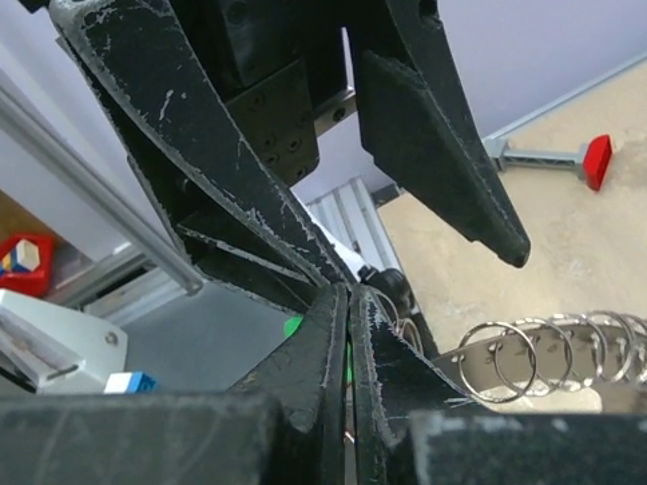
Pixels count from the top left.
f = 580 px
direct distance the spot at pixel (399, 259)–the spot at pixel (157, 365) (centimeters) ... 37
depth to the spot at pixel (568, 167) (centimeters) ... 70
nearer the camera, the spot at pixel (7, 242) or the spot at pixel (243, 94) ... spot at pixel (243, 94)
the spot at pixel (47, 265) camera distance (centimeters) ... 116
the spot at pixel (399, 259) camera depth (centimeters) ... 75
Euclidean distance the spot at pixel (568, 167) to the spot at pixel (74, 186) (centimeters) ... 61
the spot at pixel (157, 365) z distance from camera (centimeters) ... 83
